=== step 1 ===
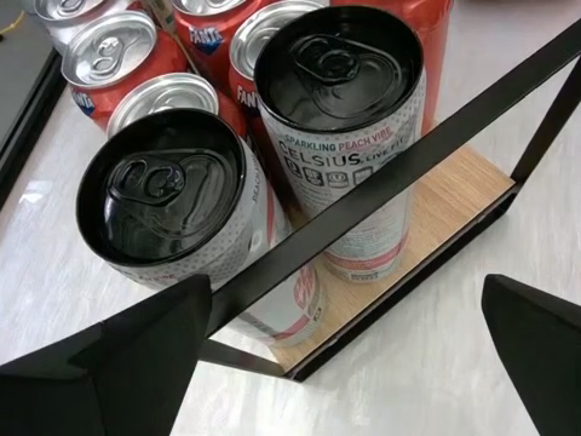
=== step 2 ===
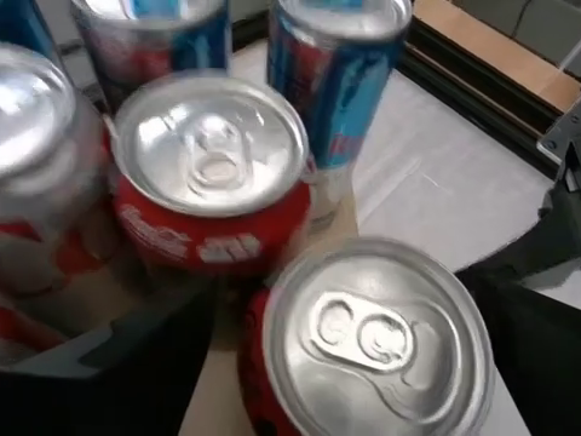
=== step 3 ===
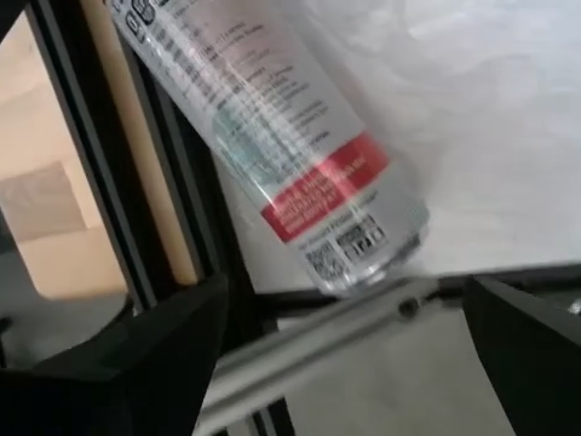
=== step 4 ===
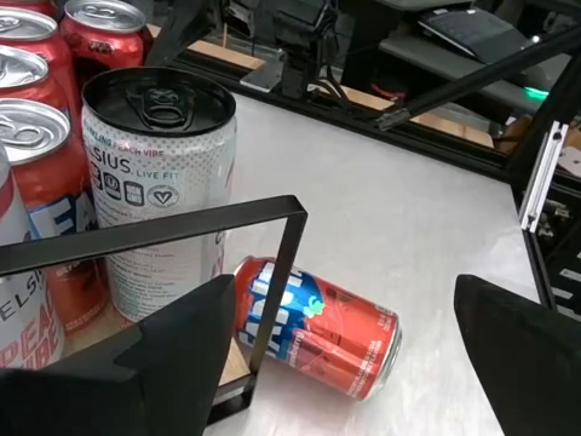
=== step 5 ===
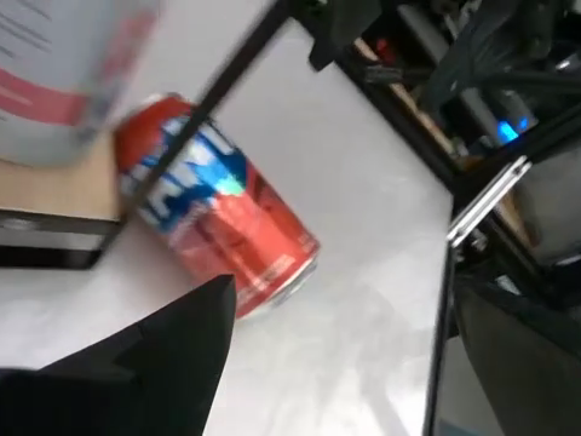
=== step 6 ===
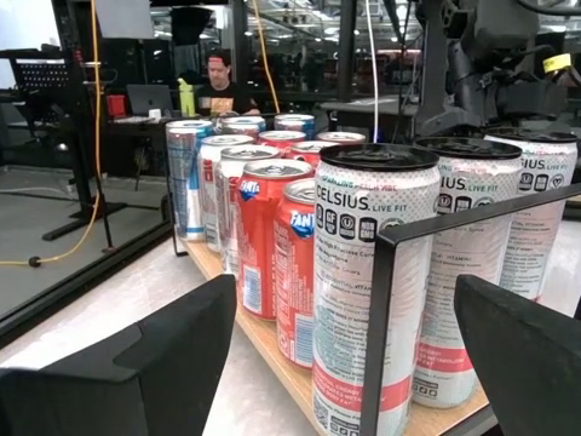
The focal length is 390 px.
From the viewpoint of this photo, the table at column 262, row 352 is 29.6 centimeters away.
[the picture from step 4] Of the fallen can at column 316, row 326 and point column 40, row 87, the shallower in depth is point column 40, row 87.
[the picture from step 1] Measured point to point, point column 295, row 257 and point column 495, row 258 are 21.6 centimeters apart.
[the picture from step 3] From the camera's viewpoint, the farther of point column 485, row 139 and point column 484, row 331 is point column 485, row 139.
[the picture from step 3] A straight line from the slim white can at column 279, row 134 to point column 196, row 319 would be 9.3 centimeters long.
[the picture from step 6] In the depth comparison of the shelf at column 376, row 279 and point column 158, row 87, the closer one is the shelf at column 376, row 279.
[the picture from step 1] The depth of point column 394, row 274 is 24.3 centimeters.
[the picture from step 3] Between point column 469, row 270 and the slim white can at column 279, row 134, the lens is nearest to the slim white can at column 279, row 134.
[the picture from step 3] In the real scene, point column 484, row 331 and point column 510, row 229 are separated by 10.0 centimeters, point to point.
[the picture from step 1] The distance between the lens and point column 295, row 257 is 12.2 centimeters.
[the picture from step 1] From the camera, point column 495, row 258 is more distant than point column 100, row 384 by 21.8 centimeters.
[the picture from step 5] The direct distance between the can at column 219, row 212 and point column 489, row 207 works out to 42.8 centimeters.
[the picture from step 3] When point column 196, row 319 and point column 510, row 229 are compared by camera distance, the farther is point column 510, row 229.
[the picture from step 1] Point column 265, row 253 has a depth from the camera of 12.5 centimeters.
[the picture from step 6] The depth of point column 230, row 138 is 42.5 centimeters.
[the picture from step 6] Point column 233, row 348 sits 35.7 centimeters from the camera.
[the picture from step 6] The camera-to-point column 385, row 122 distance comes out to 105.1 centimeters.
